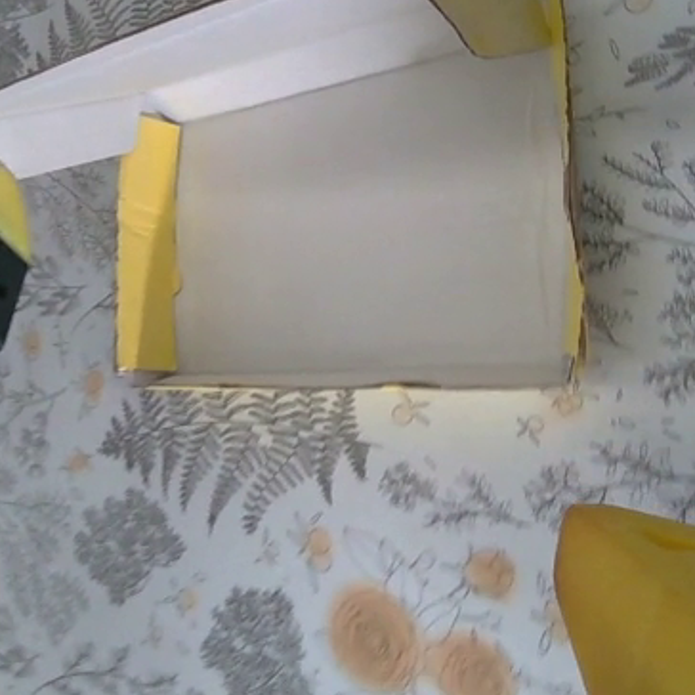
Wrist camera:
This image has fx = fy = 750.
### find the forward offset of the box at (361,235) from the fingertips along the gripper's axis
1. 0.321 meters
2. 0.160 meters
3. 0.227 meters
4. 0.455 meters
3.

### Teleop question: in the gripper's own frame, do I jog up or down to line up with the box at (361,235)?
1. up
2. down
2.

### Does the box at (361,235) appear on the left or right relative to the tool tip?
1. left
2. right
2.

